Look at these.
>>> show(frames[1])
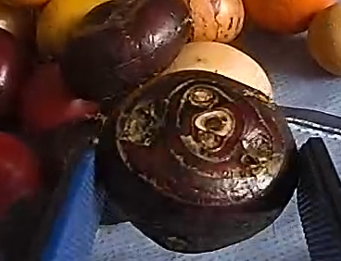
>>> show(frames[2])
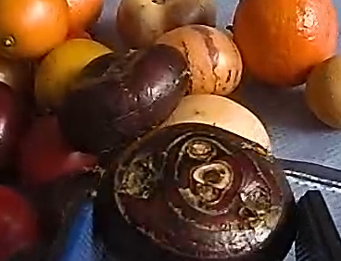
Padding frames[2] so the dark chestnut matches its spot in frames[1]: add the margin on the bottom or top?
Bottom
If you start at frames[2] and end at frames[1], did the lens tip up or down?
Down
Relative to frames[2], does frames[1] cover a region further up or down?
Down
